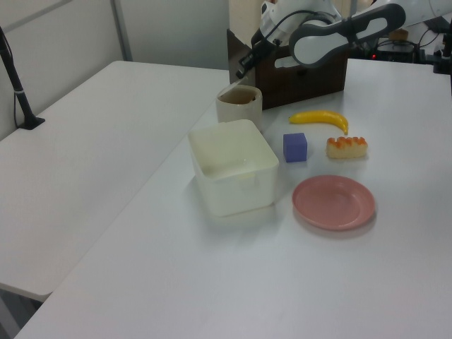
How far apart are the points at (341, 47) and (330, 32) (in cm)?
4.4
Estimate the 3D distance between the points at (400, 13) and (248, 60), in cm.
41.6
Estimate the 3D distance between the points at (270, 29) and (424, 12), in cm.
36.0
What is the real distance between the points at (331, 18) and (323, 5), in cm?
3.6
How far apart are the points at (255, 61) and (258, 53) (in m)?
0.045
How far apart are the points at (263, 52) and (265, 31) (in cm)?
6.4
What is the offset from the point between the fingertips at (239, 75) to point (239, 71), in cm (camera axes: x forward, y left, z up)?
-2.3, 0.3, 0.5
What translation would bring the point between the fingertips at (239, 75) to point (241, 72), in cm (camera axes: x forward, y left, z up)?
-2.6, -0.3, 0.3
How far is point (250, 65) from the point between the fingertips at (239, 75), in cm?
7.0
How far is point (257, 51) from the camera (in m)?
1.158
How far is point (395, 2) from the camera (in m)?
0.890
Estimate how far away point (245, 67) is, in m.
1.178
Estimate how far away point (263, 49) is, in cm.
114.4
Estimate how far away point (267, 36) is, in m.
1.107
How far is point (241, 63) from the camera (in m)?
1.181
